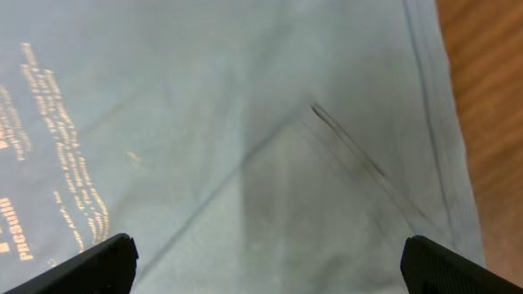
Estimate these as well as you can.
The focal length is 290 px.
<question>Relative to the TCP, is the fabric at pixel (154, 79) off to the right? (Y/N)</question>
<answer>N</answer>
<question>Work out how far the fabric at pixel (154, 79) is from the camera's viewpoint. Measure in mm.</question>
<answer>189 mm</answer>
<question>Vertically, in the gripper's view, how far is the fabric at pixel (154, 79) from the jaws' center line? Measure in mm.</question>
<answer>32 mm up</answer>
